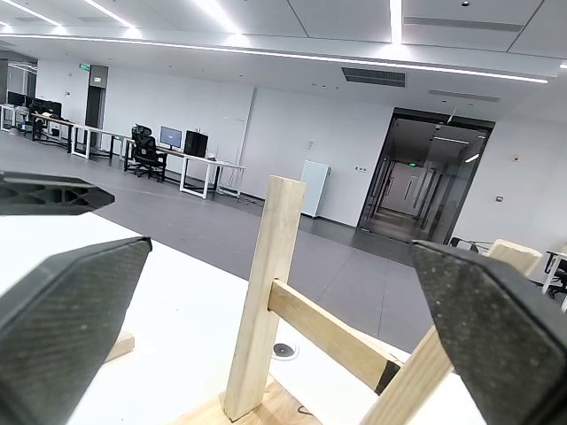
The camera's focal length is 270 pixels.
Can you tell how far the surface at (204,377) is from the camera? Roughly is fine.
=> 29 cm
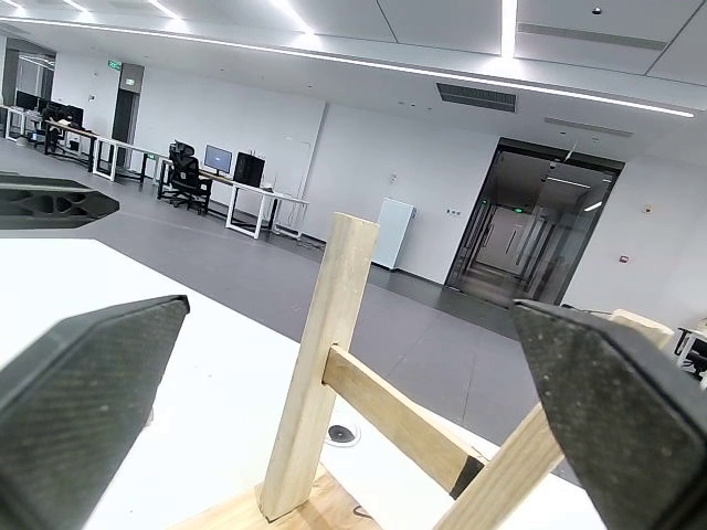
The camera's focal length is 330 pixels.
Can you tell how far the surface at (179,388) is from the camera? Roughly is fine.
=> 36 cm
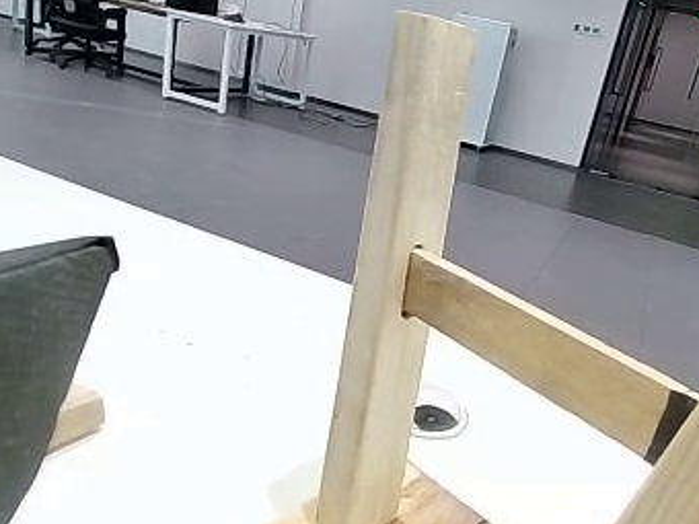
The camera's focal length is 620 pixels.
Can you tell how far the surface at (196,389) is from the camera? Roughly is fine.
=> 39 cm
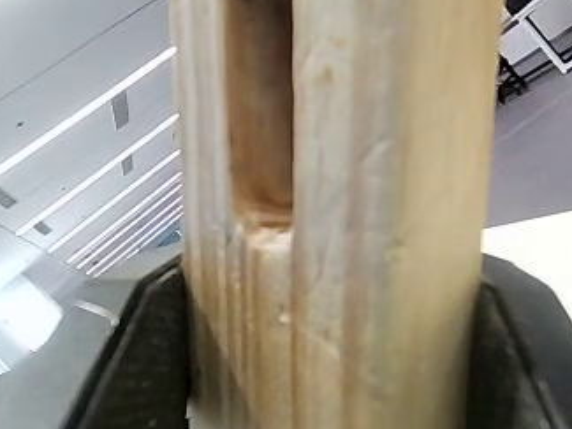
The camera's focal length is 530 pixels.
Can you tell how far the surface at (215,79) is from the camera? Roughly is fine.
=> 7 cm
